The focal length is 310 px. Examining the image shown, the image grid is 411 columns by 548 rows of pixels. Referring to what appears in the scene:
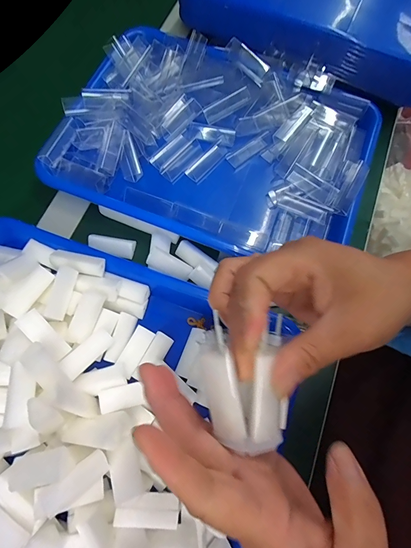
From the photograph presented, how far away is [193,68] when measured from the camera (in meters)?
0.372

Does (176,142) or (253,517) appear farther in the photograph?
(176,142)

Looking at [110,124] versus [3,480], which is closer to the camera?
[3,480]

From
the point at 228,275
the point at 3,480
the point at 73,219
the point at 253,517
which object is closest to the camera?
the point at 253,517

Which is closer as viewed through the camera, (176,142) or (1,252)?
(1,252)

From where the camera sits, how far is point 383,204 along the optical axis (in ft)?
2.683

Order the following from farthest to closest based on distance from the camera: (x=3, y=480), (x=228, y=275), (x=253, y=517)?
(x=3, y=480) > (x=228, y=275) > (x=253, y=517)

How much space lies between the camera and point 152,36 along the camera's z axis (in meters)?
0.382

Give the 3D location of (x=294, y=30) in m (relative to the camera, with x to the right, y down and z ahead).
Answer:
(0.100, -0.275, 0.354)

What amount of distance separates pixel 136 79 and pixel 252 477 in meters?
0.411

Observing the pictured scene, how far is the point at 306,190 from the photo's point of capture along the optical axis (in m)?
0.339

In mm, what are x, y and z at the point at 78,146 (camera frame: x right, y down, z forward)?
(-138, -138, 342)

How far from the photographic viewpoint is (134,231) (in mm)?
340

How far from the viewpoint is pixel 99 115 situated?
35.0 cm

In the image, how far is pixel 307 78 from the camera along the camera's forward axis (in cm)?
36.9

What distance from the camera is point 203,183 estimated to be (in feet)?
1.178

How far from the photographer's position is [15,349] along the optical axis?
24.7 centimetres

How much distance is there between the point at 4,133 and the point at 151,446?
2.423ft

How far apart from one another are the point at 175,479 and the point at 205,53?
423 mm

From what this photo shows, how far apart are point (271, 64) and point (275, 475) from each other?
41.1cm

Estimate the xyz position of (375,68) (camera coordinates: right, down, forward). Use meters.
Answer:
(0.200, -0.242, 0.370)

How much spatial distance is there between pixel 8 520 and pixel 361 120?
0.495 meters

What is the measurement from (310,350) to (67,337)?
20.5cm
